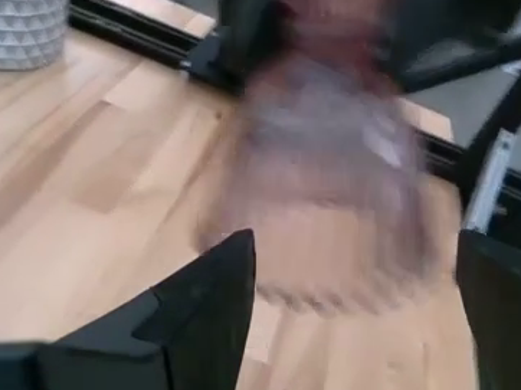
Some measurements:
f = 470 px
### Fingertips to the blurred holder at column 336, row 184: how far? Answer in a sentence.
The separation between the fingertips and the blurred holder at column 336, row 184 measures 1.8 cm.

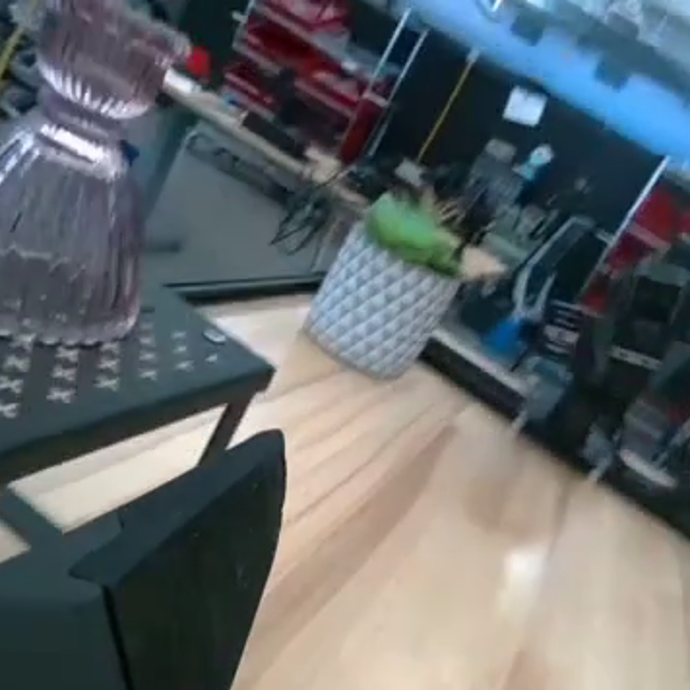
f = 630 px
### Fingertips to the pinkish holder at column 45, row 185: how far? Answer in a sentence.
The separation between the fingertips and the pinkish holder at column 45, row 185 measures 14.6 cm.

